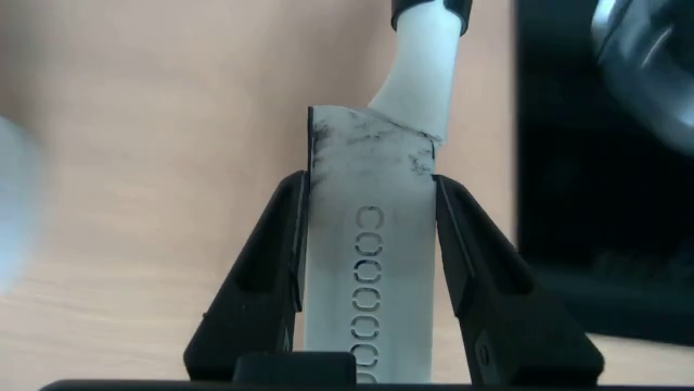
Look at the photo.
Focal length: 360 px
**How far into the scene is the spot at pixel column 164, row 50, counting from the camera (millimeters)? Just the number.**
334

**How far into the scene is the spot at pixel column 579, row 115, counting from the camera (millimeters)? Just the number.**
305

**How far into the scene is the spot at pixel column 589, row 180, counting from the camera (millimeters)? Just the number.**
293

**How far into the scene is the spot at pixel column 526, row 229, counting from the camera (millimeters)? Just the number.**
282

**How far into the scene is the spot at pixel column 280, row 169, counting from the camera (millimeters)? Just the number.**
294

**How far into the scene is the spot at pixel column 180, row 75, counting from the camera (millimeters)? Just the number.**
325

